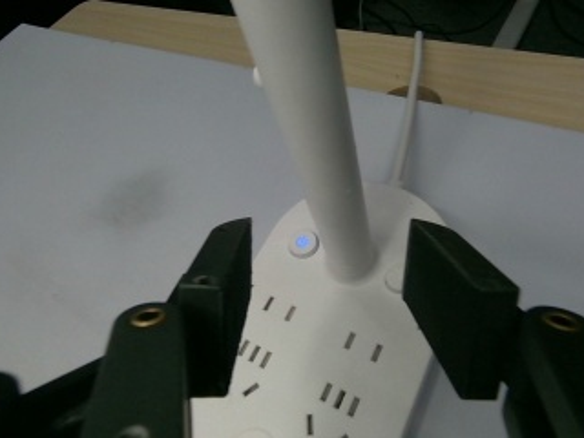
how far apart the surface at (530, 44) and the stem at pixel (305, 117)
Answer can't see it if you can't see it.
Around 163 cm.

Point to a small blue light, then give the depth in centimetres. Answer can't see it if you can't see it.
(302, 243), 21 cm

